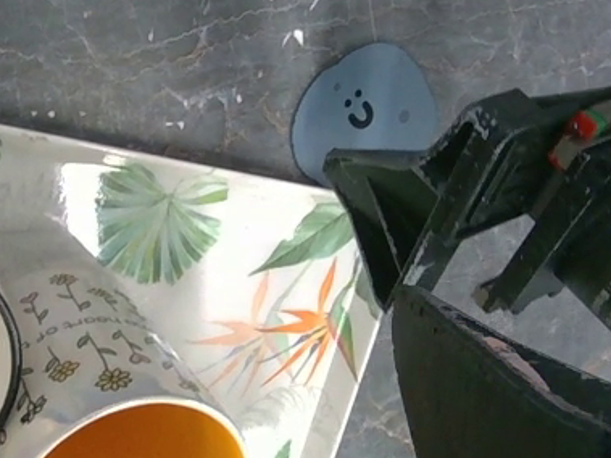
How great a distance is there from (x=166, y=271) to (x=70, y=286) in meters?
0.066

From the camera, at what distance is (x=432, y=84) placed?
1.283 ft

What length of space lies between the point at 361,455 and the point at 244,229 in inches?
7.58

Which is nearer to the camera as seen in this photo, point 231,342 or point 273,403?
point 231,342

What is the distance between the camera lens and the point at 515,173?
0.740 feet

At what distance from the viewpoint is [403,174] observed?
0.269 meters

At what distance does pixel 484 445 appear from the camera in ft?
0.348

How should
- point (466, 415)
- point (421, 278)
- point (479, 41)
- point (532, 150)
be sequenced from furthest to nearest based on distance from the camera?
point (479, 41), point (421, 278), point (532, 150), point (466, 415)

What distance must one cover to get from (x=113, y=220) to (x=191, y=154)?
4.9 centimetres

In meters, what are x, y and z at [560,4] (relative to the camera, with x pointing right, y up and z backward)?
(0.143, 0.129, -0.420)

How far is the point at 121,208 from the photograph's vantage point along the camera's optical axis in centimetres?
31.3

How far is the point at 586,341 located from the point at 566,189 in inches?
13.61

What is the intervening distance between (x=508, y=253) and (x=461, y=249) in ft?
0.140

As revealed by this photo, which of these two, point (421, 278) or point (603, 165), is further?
point (421, 278)

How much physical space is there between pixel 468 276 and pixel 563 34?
153 millimetres

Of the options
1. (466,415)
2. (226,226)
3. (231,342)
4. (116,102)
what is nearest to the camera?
(466,415)

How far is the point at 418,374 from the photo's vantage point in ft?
0.442

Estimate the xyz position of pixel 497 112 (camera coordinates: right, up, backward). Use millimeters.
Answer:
(54, 34, -210)

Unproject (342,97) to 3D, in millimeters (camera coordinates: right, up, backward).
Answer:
(17, 67, -360)

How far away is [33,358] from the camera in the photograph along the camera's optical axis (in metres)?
0.231

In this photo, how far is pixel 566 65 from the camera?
0.439m

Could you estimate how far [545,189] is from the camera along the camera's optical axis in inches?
9.68

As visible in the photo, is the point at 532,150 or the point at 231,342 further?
the point at 231,342
